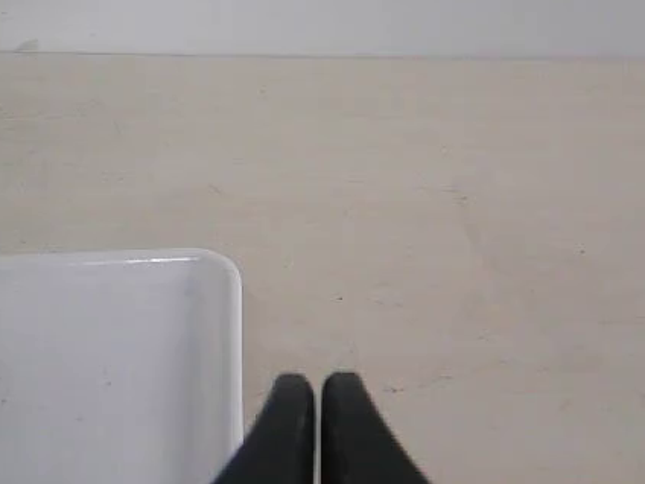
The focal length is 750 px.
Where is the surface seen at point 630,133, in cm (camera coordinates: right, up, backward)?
(23.0, 8.1, -56.1)

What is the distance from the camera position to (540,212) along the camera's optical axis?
18.56 inches

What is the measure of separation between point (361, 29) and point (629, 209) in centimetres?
28.2

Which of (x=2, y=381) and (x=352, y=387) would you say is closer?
(x=352, y=387)

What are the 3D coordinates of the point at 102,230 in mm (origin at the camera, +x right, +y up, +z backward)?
(-129, 7, -443)

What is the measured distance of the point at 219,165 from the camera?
0.506 metres

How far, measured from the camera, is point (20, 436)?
324mm

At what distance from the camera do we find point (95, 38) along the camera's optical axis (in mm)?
645

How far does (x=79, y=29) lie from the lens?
2.098 ft

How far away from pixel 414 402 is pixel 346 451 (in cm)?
26.1

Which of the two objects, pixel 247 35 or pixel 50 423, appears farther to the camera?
pixel 247 35

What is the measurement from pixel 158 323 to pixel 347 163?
19.0cm

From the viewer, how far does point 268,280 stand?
410 mm

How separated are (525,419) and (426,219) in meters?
0.157

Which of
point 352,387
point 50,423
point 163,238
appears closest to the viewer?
point 352,387

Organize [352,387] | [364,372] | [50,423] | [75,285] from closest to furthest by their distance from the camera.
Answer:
[352,387], [50,423], [364,372], [75,285]

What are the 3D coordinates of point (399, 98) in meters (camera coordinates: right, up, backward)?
(0.062, 0.115, -0.598)

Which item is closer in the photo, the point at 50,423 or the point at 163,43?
the point at 50,423

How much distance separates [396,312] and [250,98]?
0.266 m

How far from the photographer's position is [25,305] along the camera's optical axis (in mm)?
390

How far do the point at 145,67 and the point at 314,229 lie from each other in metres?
0.271

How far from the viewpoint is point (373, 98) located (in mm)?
596

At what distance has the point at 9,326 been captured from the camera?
0.376 meters
